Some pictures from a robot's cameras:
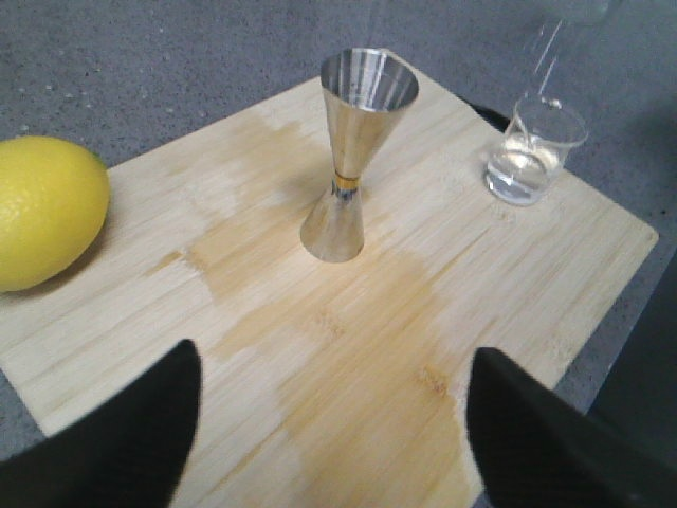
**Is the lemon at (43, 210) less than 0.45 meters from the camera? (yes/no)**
yes

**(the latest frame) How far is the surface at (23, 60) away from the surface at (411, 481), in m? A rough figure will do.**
0.41 meters

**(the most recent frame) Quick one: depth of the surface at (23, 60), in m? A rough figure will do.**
0.41 meters

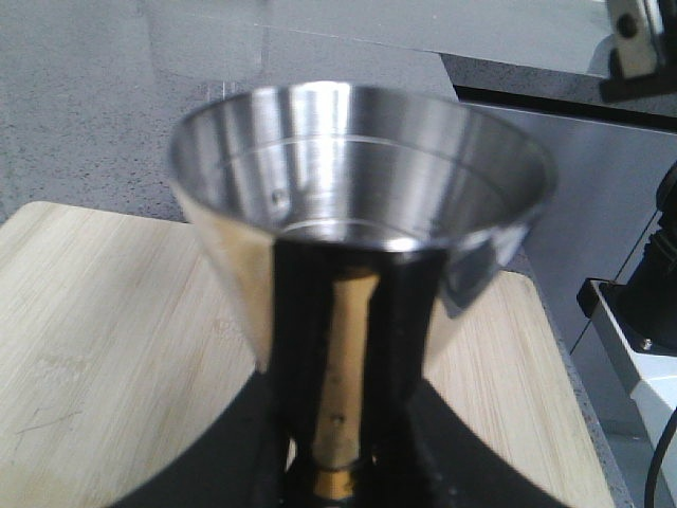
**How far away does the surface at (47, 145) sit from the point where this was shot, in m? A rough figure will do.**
0.37 meters

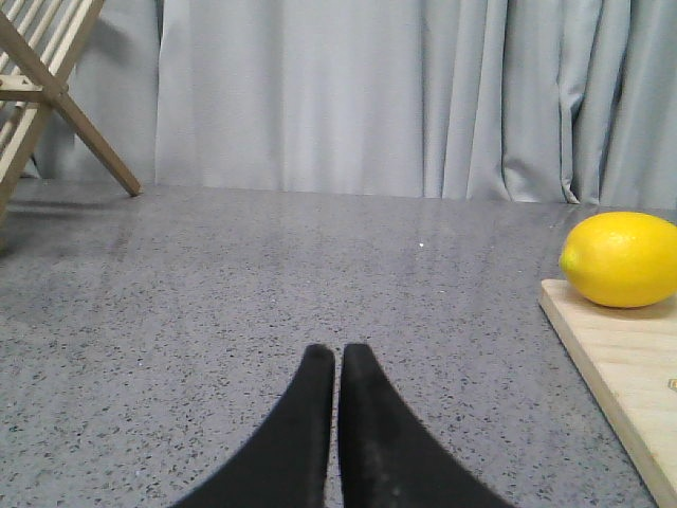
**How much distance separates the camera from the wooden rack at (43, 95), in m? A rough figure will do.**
0.52 meters

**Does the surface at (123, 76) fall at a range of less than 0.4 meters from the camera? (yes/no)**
no

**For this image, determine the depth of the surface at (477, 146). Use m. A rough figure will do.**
0.69 meters

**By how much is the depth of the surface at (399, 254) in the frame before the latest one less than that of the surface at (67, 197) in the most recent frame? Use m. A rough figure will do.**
0.60 meters

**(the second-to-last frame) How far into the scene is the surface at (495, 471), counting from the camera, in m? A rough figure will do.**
0.07 meters

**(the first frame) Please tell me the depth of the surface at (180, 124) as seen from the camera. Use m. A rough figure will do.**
0.40 meters

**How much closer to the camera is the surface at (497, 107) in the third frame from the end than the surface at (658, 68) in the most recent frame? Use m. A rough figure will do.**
0.16 meters

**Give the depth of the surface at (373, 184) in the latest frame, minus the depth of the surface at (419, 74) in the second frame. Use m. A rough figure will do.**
0.10 meters

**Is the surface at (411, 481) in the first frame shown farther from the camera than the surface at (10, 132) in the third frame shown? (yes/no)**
no

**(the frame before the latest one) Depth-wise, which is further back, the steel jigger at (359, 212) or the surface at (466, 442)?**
the steel jigger at (359, 212)

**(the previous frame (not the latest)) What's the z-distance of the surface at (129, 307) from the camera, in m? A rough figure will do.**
0.23 meters

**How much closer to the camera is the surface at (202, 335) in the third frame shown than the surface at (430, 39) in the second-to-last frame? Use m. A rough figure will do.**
0.40 meters

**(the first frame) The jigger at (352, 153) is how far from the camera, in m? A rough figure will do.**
0.26 meters

